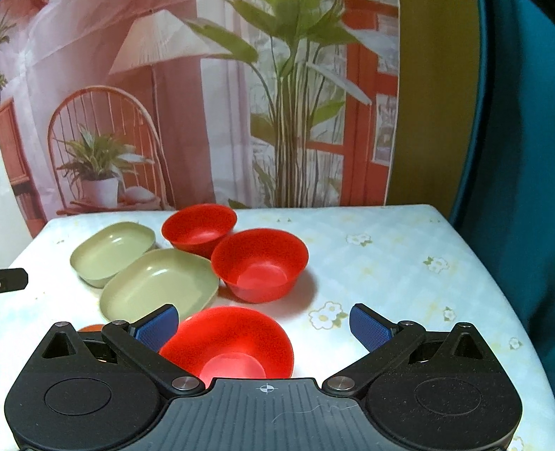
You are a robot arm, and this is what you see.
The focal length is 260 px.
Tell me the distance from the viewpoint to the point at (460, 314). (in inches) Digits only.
10.7
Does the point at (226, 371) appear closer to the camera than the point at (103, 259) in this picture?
Yep
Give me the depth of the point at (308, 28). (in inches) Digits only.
15.6
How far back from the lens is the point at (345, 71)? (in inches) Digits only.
17.2
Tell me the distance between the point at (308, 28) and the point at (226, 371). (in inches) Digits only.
21.9
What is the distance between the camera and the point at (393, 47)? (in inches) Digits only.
15.5
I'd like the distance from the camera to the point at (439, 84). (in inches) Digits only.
16.9
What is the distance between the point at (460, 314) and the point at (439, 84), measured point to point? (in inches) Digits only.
18.0
